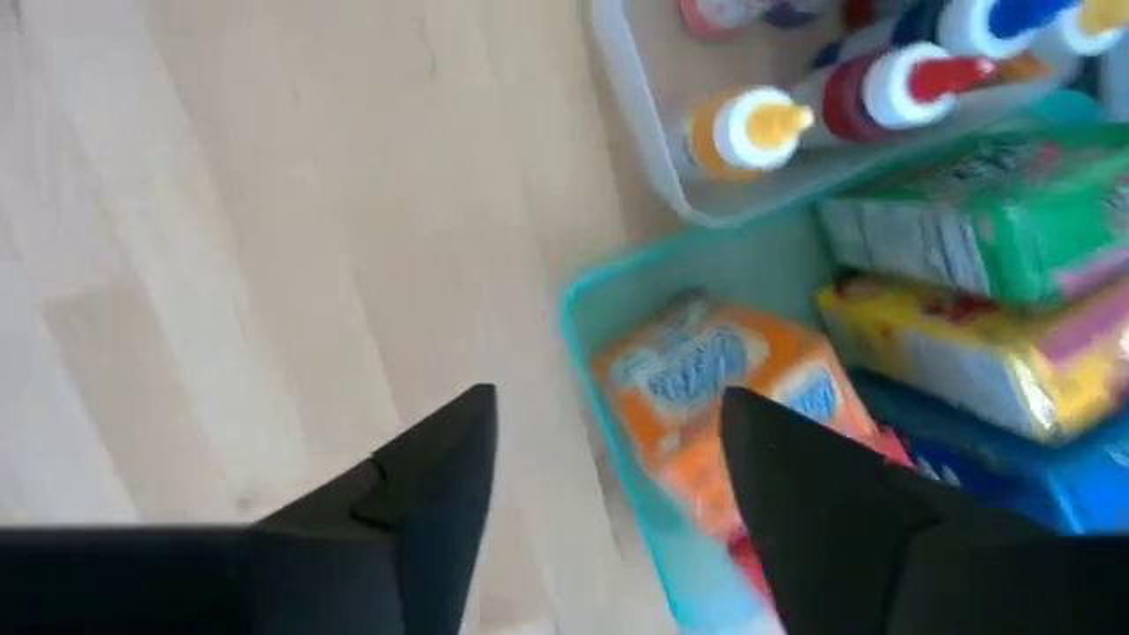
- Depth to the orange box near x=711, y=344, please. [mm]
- 237mm.
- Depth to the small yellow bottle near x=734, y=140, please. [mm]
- 199mm.
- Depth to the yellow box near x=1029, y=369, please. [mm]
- 199mm.
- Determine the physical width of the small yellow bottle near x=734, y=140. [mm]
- 32mm.
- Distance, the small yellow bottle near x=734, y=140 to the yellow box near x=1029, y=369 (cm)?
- 13.1cm.
